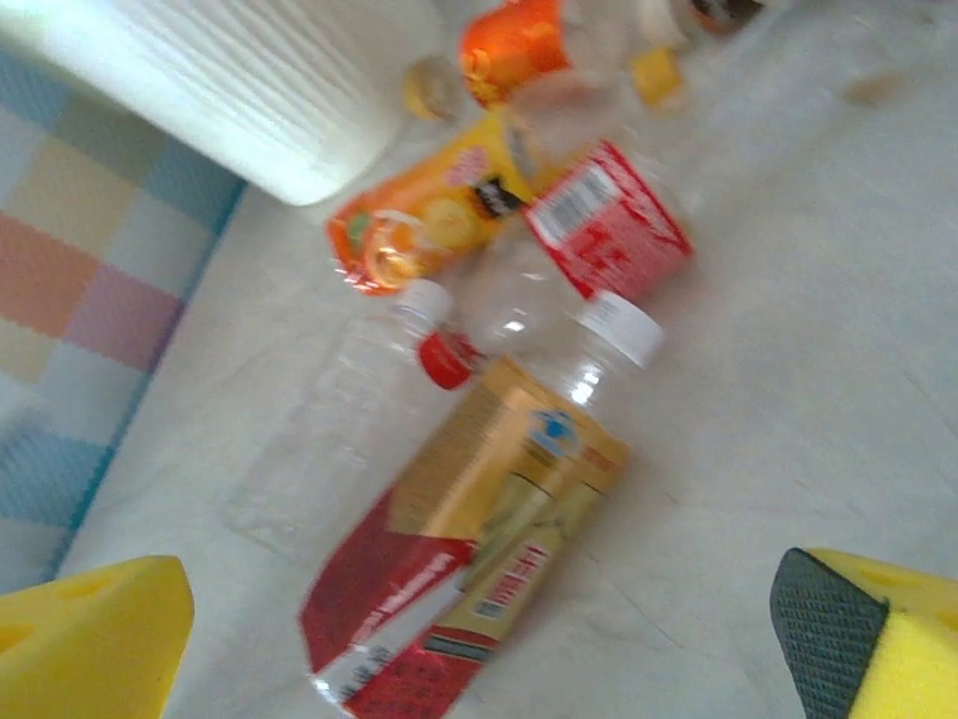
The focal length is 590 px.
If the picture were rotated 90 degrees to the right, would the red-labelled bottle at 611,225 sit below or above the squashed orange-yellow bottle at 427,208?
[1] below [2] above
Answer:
[1]
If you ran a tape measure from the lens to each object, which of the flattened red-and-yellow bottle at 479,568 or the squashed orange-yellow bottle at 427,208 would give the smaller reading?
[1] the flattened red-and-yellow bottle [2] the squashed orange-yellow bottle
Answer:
[1]
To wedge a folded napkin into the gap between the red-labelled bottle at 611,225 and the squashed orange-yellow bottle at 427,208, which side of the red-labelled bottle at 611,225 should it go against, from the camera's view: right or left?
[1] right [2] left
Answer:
[2]
